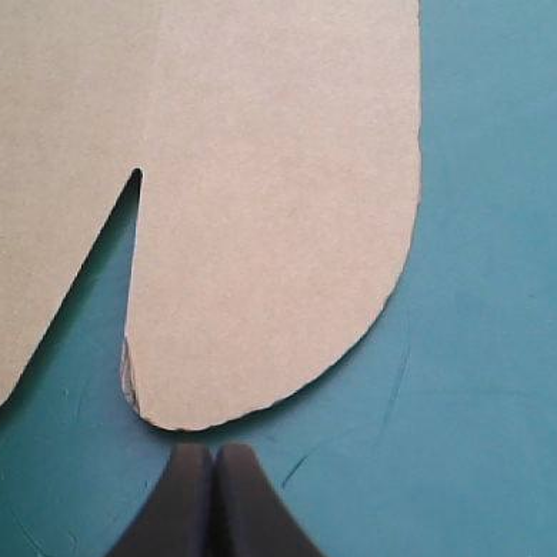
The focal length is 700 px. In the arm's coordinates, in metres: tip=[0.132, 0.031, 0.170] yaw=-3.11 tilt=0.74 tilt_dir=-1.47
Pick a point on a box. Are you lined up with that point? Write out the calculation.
Box: at (292, 227)
Where the gripper would land if it went straight down: (224, 532)
Error right in the image ≈ 0.022 m
Error up in the image ≈ 0.100 m
Image right, in the arm's axes = (cos(yaw), sin(yaw)) = (cos(-3.11), sin(-3.11)) = (-1.000, -0.032)
Image up, in the arm's axes = (-sin(yaw), cos(yaw)) = (0.032, -1.000)
Move = error right × image right + error up × image up = 0.022 × (-1.000, -0.032) + 0.100 × (0.032, -1.000) = (-0.019, -0.101) m
Target = tip + move = (0.132, 0.031) + (-0.019, -0.101) = (0.113, -0.070) m
Distance to move = √((-0.019)² + (-0.101)²) = 0.103 m
Lined up (within 0.02 m)? 0.103 ≥ 0.02, so no
